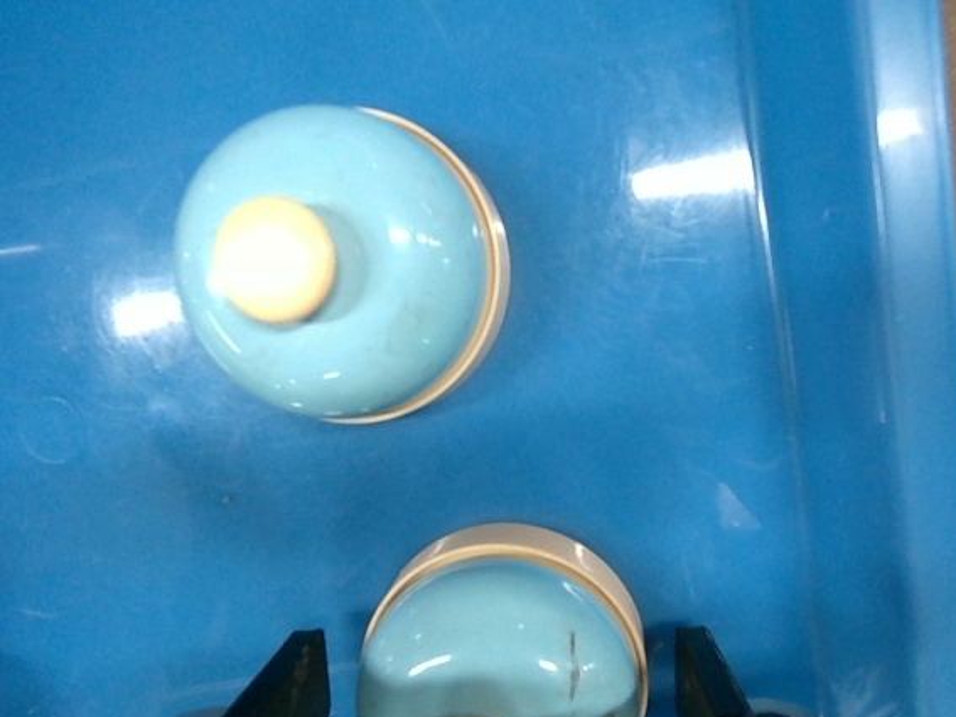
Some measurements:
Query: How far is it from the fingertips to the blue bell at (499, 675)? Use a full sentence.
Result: The distance separating the blue bell at (499, 675) from the fingertips is 4.8 centimetres.
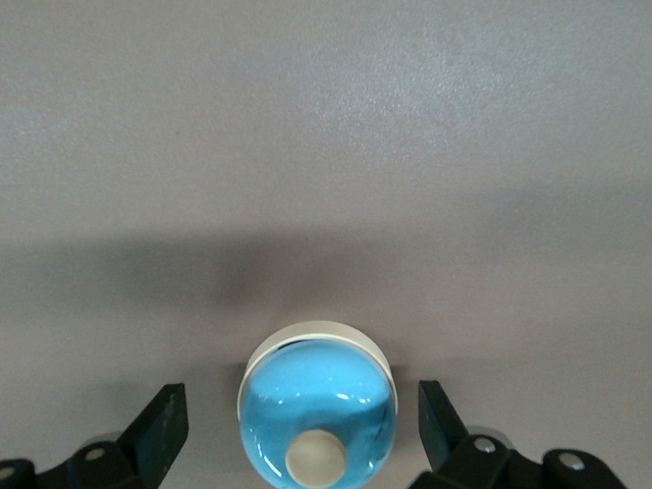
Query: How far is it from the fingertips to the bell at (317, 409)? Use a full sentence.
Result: The distance separating the bell at (317, 409) from the fingertips is 3.6 centimetres.
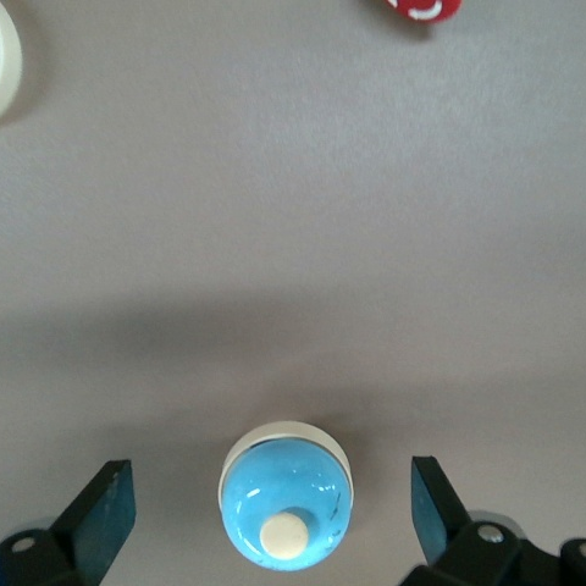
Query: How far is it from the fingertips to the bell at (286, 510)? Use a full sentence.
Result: The distance separating the bell at (286, 510) from the fingertips is 3.7 centimetres.
